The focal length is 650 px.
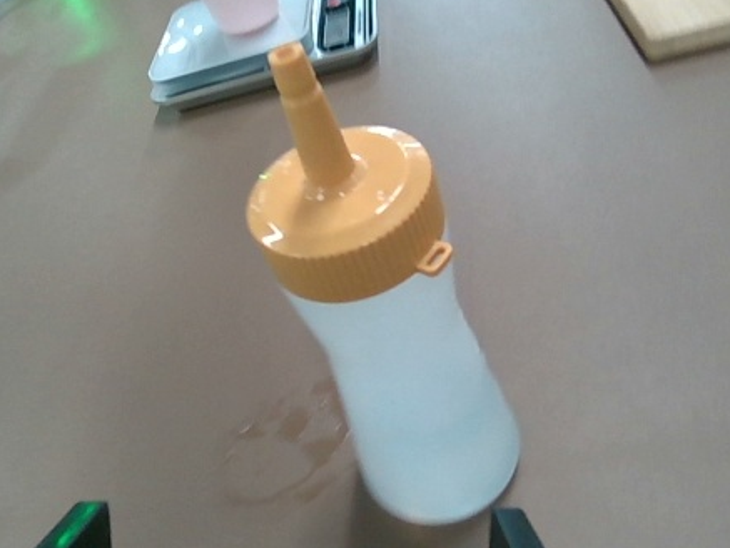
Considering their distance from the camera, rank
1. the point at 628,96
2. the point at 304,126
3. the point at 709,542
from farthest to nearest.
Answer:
the point at 628,96 → the point at 709,542 → the point at 304,126

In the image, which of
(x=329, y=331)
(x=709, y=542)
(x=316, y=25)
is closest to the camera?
(x=329, y=331)

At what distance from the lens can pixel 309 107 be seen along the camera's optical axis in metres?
0.16

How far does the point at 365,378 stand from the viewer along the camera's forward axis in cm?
20.4

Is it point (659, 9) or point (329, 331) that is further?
point (659, 9)

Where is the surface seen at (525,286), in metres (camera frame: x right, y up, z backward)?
(0.083, -0.007, -0.338)

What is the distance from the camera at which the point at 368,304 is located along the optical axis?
0.17 meters

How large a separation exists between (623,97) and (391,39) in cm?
21.3

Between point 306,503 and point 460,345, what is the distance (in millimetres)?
129

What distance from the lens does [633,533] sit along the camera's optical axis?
24.5 cm

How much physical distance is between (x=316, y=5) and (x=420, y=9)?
0.09 metres

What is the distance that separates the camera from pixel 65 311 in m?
0.43

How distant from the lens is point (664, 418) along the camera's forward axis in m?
0.27

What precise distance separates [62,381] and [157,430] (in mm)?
86

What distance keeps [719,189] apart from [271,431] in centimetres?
26.7

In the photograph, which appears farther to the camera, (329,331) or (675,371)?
(675,371)

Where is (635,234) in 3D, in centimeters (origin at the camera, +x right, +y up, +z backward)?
(14.2, 2.1, -34.2)

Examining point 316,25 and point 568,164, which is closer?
point 568,164

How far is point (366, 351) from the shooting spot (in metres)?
0.19

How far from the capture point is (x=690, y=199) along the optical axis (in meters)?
0.35

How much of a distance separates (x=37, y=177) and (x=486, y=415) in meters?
0.48

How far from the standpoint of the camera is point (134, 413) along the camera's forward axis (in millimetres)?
350

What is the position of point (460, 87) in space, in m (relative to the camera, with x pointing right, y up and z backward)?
(0.069, 0.136, -0.476)
